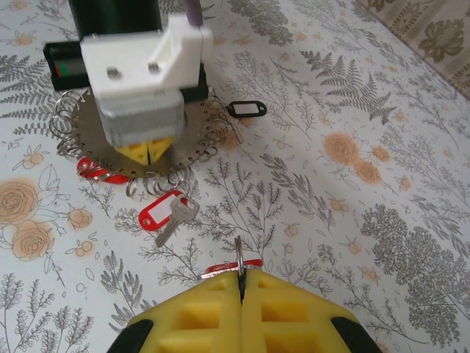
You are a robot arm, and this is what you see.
**If this image were shown on a transparent display and viewed from its front, is the small black oval tag at (240, 109) to the right or left of the red tag at (154, 216)? Return JSON.**
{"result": "right"}

**If the red tag at (154, 216) tows the small black oval tag at (240, 109) behind it, which way is the pair heading in the image, right or left? Return JSON.**
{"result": "left"}

**With y measured downward from the top of the image, whose center has the lower y number, the small black oval tag at (240, 109) or the red tag at (154, 216)? Return JSON.**
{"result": "the small black oval tag"}

